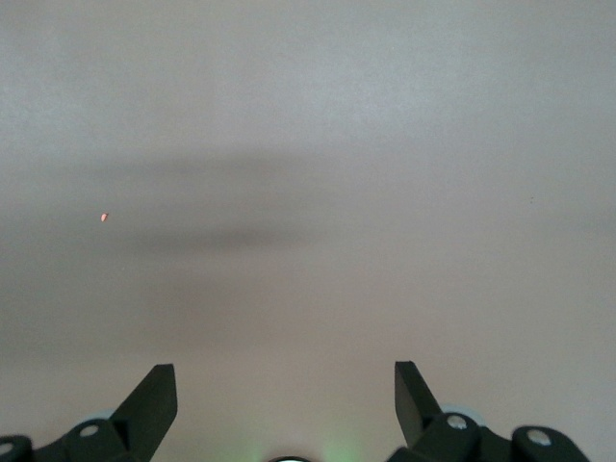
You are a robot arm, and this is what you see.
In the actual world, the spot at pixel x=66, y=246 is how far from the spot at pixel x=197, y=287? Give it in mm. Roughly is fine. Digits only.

211

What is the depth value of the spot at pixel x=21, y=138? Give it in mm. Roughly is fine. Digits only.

526

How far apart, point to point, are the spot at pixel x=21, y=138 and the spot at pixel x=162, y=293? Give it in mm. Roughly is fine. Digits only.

299

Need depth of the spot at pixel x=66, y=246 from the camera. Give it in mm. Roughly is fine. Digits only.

576

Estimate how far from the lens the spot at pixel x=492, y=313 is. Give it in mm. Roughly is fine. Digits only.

619

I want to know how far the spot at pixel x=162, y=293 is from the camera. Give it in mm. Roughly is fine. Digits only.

602

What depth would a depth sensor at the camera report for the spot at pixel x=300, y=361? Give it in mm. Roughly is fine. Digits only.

644

